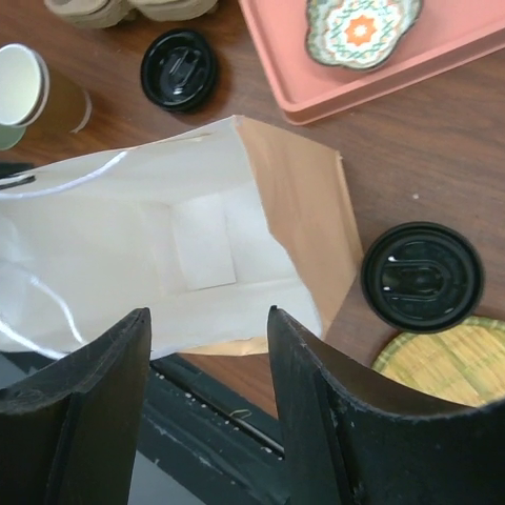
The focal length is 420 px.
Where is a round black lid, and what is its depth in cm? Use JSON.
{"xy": [421, 276], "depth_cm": 31.3}
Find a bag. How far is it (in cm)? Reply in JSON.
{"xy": [222, 221], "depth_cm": 47.5}
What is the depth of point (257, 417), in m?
0.488
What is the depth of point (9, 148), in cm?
60.9
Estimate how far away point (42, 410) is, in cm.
5.4
